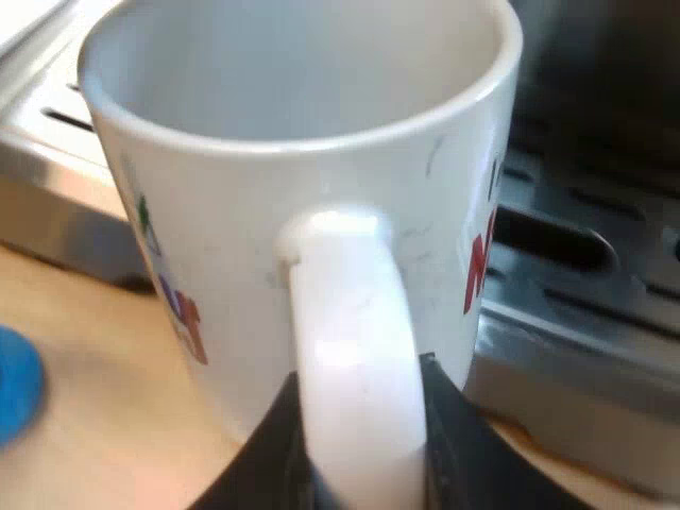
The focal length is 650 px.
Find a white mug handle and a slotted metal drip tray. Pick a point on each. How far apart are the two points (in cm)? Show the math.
White mug handle: at (356, 361), depth ≈ 8.7 cm
Slotted metal drip tray: at (574, 276), depth ≈ 22.2 cm
Difference across the image ≈ 7.6 cm
Depth difference = 22.2 - 8.7 = 13.5 cm
Straight-line distance = √(difference across the image² + depth difference²) = √(7.6² + 13.5²) = 15.5 cm
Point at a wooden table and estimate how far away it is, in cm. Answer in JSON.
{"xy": [96, 436], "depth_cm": 23.4}
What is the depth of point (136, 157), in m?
0.111
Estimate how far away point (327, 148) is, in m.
0.101
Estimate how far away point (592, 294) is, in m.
0.219
